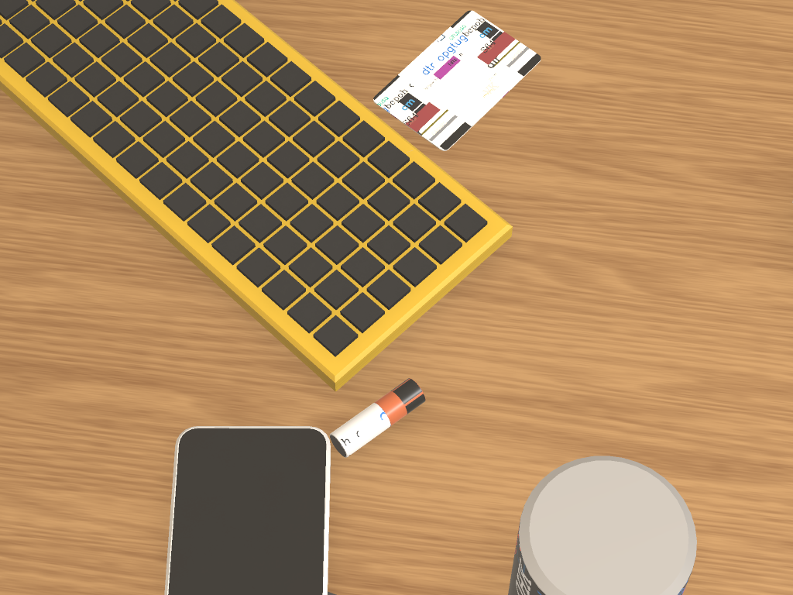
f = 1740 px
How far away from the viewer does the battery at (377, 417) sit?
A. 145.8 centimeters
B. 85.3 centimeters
B
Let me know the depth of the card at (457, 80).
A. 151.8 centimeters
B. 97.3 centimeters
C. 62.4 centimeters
B
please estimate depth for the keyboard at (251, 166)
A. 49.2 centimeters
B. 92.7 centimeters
B
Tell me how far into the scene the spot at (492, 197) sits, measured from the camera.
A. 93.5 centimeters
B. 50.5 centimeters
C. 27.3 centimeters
A
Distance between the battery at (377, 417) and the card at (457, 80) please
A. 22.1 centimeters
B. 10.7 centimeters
A
